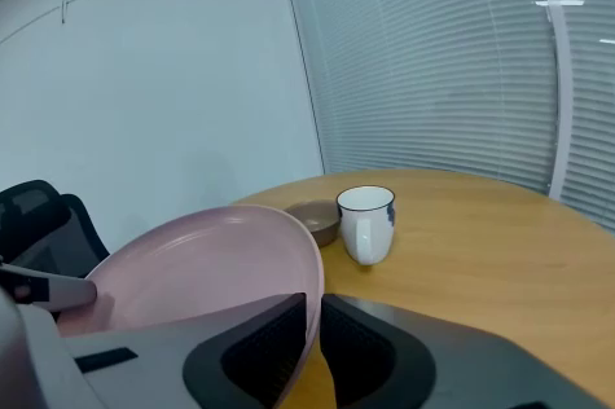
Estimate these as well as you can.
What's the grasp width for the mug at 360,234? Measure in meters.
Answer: 0.064
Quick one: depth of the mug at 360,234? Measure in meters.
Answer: 0.213
